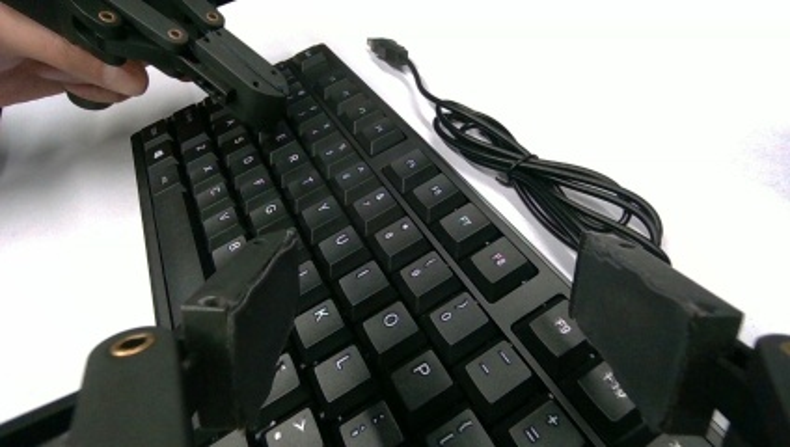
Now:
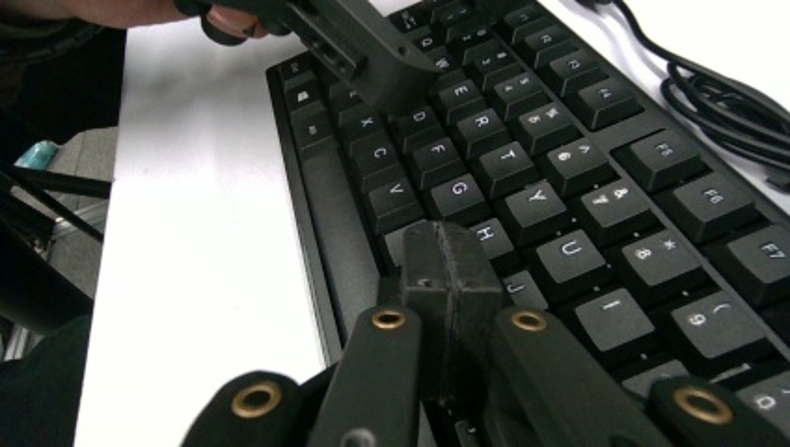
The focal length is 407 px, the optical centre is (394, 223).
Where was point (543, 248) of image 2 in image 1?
[323, 243]
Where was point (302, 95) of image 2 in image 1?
[158, 153]
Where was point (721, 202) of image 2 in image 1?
[440, 193]
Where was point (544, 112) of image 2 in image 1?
[337, 147]
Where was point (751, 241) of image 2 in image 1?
[454, 216]
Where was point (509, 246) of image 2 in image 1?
[301, 245]
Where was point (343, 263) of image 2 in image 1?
[178, 278]
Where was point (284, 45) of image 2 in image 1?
[153, 114]
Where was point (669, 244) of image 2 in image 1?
[406, 226]
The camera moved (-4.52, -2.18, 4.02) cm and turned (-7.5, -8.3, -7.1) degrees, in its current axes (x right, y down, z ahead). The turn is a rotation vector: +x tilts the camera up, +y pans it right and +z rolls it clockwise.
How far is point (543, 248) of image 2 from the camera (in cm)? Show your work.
Same point in image 1: (323, 243)
Lens distortion: small
Without the rotation = (323, 243) rotated by (7.5, 8.3, 7.1) degrees = (384, 185)
Parallax in x = 384 - 543 = -159 px
Pixels from centre = 384 - 394 = -10 px
Depth = (focal length * move right - pixels from centre * move ahead) / parallax = (407 * (-4.52) - (-10) * 4.02) / (-159) = (-1839.64 - (-40.2)) / (-159) = -1799.44 / (-159) = 11.3 cm
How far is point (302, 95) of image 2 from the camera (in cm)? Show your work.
Same point in image 1: (158, 153)
Lens distortion: small
Without the rotation = (158, 153) rotated by (7.5, 8.3, 7.1) degrees = (238, 79)
Parallax in x = 238 - 302 = -64 px
Pixels from centre = 238 - 394 = -156 px
Depth = (focal length * move right - pixels from centre * move ahead) / parallax = (407 * (-4.52) - (-156) * 4.02) / (-64) = (-1839.64 - (-627.12)) / (-64) = -1212.52 / (-64) = 18.9 cm
